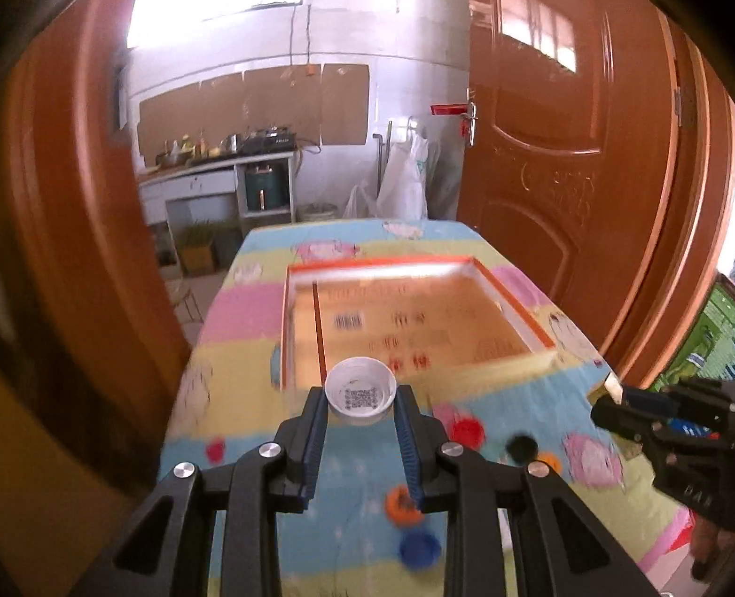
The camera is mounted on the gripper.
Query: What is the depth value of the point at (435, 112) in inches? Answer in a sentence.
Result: From the lens, the point at (435, 112) is about 58.3 in away.
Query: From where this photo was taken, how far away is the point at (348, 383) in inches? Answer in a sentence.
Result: The point at (348, 383) lies at roughly 4.9 in from the camera.
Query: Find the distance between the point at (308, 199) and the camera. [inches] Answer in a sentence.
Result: The distance from the camera to the point at (308, 199) comes out to 79.5 in.
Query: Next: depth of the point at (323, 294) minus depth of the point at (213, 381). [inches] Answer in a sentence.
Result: The depth gap between the point at (213, 381) and the farther point at (323, 294) is 5.3 in.
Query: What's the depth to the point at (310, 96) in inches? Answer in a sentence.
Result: The distance from the camera to the point at (310, 96) is 65.6 in.
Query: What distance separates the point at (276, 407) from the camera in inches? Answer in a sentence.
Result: Looking through the camera, the point at (276, 407) is about 9.6 in away.
